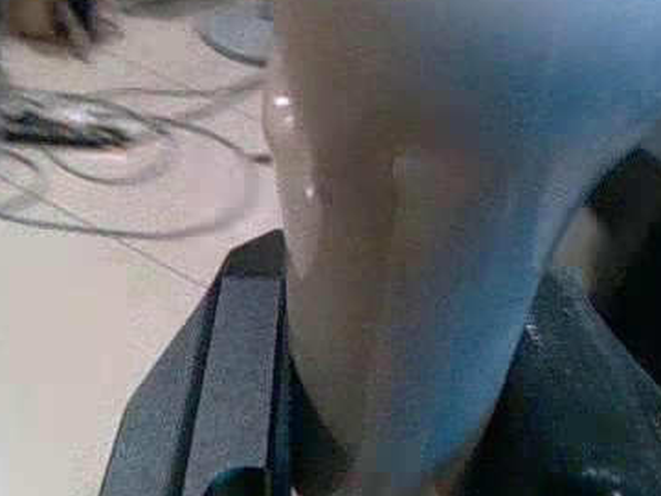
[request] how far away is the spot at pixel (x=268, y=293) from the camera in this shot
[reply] 7.2 cm
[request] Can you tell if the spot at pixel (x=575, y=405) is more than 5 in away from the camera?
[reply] No
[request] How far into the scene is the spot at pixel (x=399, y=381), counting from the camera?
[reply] 6.3 cm
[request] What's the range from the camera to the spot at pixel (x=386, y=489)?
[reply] 7.4 cm
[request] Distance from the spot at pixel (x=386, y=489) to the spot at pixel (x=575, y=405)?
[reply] 2.1 cm
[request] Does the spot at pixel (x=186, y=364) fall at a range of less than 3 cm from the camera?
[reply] No
